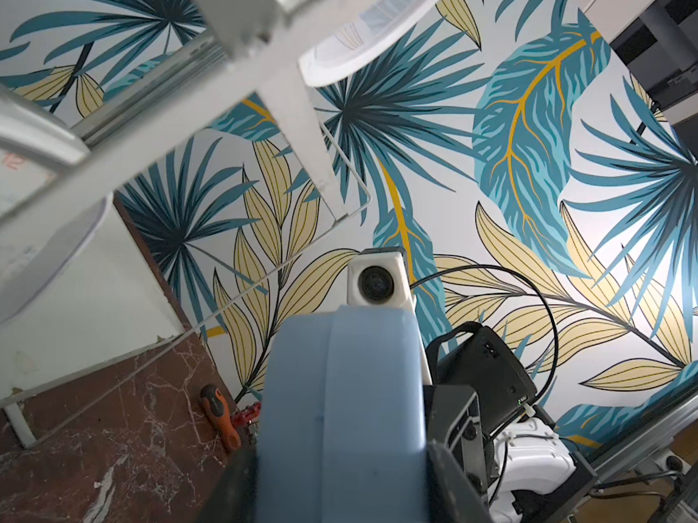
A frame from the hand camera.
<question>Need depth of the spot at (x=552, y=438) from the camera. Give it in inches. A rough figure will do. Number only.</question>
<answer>19</answer>
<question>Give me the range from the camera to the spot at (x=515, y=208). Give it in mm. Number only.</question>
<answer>777</answer>
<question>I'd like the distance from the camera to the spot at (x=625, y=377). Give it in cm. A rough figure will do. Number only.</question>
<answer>78</answer>
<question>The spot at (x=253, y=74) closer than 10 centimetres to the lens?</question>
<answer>yes</answer>
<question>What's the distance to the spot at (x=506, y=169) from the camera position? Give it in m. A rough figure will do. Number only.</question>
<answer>0.78</answer>
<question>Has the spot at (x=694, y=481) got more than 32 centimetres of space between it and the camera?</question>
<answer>yes</answer>
